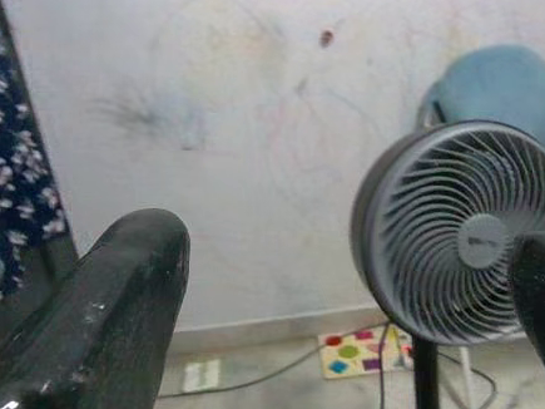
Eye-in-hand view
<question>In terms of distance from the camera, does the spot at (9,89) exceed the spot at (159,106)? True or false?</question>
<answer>False</answer>
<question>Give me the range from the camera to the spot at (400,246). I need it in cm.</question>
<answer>54.8 centimetres</answer>
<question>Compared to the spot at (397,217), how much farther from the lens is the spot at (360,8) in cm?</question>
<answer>66.9 centimetres</answer>
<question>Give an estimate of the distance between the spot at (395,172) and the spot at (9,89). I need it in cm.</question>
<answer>80.1 centimetres</answer>
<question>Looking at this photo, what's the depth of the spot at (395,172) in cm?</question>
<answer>52.9 centimetres</answer>
